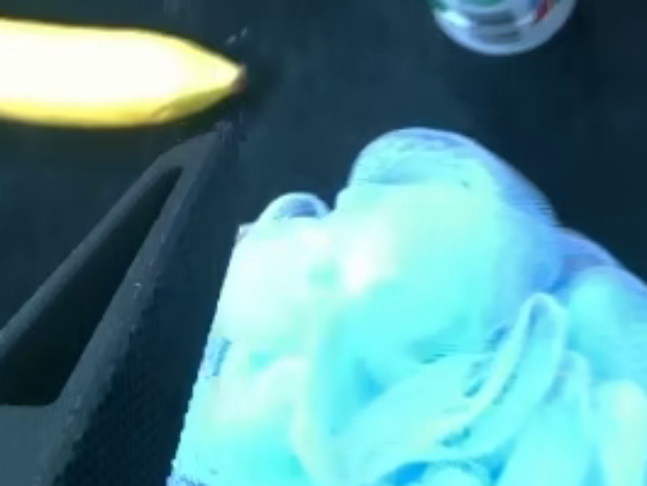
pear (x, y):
no pear in this image
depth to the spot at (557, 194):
26.4 centimetres
